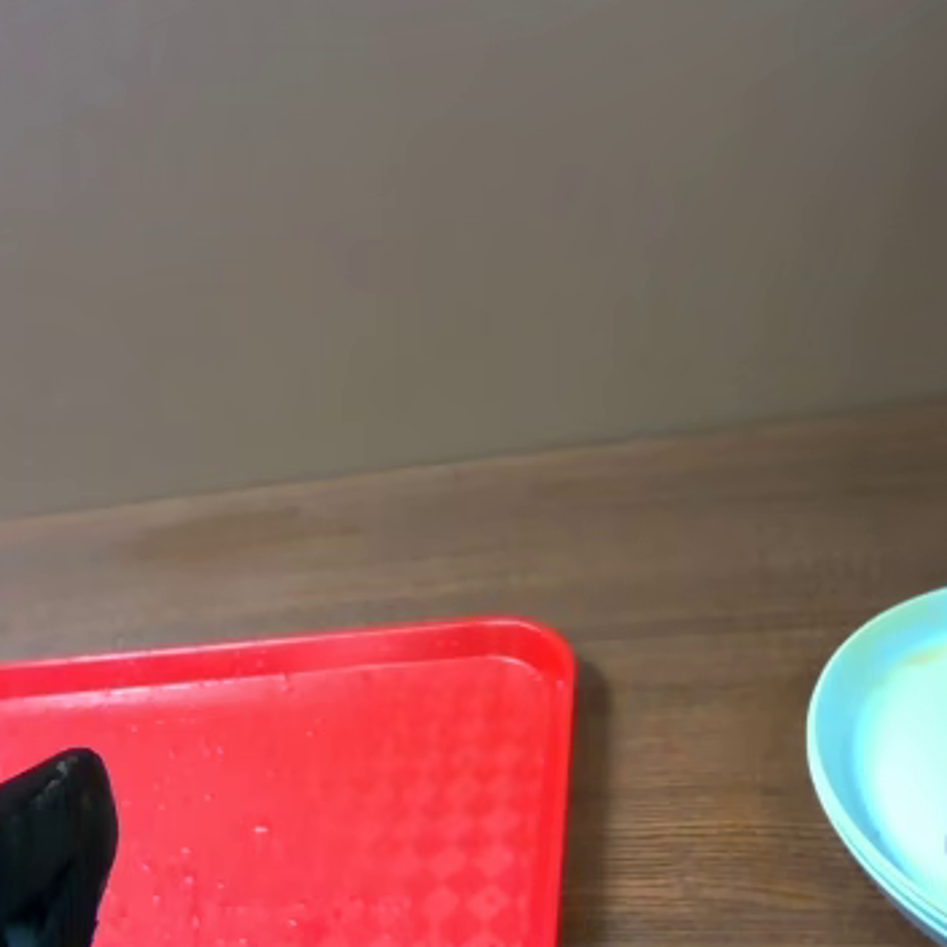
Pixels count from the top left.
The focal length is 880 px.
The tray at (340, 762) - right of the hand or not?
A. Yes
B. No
B
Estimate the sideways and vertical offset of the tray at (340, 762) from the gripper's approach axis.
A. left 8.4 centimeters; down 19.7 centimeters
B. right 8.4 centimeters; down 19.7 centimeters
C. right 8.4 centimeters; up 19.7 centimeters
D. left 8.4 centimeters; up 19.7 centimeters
A
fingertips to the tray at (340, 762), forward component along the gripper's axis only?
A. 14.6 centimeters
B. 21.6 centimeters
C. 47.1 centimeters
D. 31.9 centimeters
B
